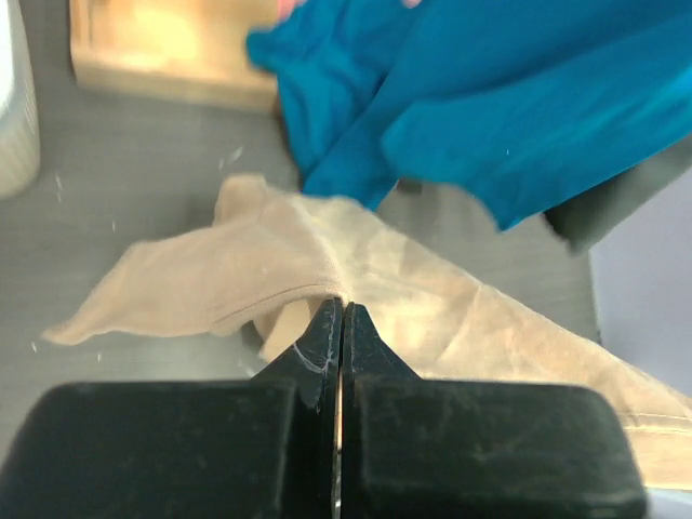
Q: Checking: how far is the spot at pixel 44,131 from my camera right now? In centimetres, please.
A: It's 42.6cm away.
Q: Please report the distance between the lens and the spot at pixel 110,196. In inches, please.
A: The spot at pixel 110,196 sits about 17.6in away.
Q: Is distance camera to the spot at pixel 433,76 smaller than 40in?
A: Yep.
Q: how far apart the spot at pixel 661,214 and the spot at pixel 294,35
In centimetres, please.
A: Around 69.4cm.
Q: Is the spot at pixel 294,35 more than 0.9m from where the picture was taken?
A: Nope.
